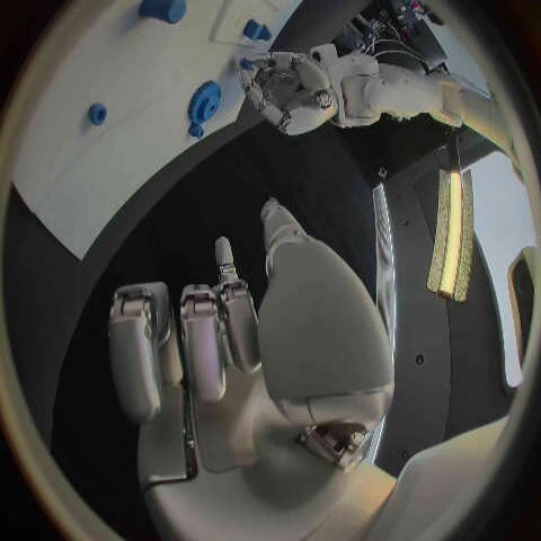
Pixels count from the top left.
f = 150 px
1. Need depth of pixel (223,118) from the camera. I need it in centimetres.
26.4 cm
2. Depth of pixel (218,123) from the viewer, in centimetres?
26.0 cm
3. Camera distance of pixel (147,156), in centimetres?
14.9 cm
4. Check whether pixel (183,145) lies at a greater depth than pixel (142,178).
Yes
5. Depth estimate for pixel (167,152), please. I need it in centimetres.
18.5 cm
